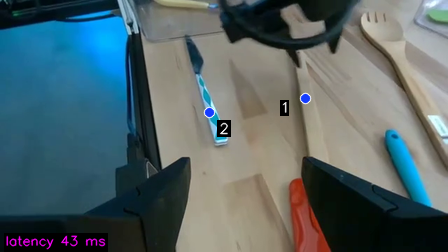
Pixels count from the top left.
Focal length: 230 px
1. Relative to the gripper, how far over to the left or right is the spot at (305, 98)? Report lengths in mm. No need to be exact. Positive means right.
+88
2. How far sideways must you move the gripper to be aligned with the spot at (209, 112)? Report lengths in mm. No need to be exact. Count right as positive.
-32
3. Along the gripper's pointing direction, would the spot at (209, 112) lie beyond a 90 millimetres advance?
yes
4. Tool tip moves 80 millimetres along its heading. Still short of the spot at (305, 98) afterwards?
yes
